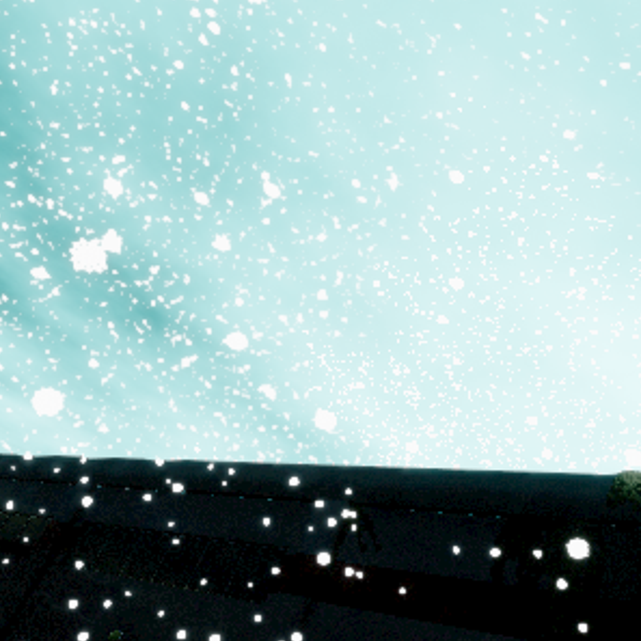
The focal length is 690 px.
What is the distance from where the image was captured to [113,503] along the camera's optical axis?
22685mm

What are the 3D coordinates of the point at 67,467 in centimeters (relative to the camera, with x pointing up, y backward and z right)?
(-546, -2552, -871)

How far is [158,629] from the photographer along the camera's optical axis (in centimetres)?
1760

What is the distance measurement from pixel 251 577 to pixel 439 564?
17.8ft

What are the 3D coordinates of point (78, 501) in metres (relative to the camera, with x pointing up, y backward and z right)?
(-6.20, -23.54, -7.77)

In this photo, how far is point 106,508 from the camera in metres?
22.7

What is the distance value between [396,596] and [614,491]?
5.11 meters

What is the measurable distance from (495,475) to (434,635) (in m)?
3.60

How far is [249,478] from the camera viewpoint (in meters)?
19.3

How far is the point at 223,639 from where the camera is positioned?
16054 millimetres

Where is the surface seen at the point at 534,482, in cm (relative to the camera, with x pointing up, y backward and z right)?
(-348, -1369, 450)

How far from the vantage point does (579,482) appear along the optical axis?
13.1 meters

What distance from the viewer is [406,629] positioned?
13.3 meters

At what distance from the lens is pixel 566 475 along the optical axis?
13335 millimetres

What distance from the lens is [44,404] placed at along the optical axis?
274 centimetres
